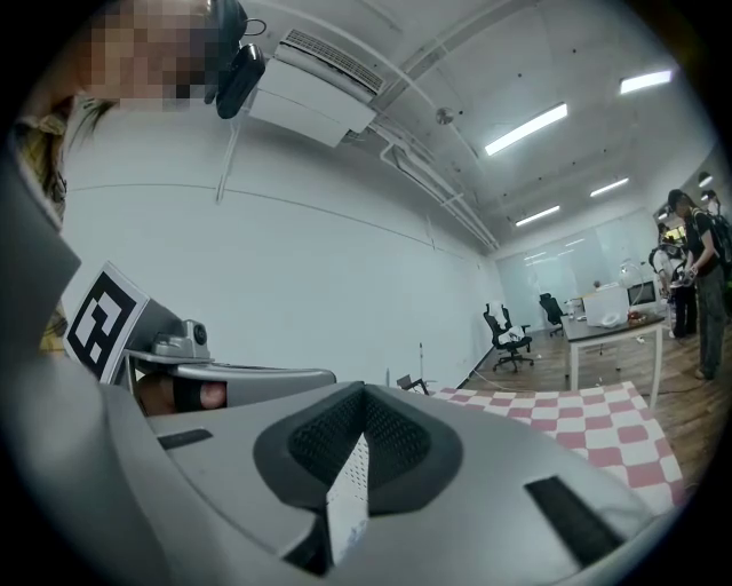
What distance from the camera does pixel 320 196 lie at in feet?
4.424

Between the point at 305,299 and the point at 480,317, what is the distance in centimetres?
339.0

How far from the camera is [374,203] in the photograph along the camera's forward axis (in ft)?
5.873

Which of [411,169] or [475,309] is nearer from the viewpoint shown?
[411,169]

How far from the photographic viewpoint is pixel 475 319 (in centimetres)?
281.9

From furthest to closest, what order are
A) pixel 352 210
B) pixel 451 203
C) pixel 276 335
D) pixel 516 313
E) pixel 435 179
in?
1. pixel 516 313
2. pixel 451 203
3. pixel 435 179
4. pixel 352 210
5. pixel 276 335

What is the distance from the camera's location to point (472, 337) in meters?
2.598

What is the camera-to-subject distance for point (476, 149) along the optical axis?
203.8 cm

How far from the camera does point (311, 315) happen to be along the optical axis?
3.549 feet

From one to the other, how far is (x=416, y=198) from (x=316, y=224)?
201.9 centimetres

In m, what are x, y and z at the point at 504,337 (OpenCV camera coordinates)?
(2.172, 0.703, 2.201)

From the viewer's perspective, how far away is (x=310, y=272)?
3.753 feet

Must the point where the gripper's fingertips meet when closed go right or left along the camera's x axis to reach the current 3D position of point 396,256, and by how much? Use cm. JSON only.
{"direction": "right", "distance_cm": 33.7}

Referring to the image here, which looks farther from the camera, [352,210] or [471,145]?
[471,145]

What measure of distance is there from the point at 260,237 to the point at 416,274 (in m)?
1.598

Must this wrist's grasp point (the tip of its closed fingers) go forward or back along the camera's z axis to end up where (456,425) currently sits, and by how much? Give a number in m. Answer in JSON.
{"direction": "back", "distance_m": 0.048}

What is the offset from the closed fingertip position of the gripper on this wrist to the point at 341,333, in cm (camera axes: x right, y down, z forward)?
(-15.7, 24.1, 107.7)

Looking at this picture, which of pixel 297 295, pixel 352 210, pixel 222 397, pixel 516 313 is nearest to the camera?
pixel 222 397

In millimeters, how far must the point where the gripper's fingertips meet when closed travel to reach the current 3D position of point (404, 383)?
648

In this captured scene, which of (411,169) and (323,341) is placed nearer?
(323,341)

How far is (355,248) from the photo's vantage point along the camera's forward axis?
4.748ft

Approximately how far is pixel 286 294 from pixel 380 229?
3.837 ft

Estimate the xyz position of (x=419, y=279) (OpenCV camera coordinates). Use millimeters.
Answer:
(630, -139, 1947)

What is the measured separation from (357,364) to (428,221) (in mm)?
2369

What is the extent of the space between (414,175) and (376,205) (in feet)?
1.901

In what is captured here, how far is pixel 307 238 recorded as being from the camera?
118.6 centimetres

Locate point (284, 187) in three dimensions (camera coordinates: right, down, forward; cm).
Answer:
(-62.5, -81.2, 114.8)
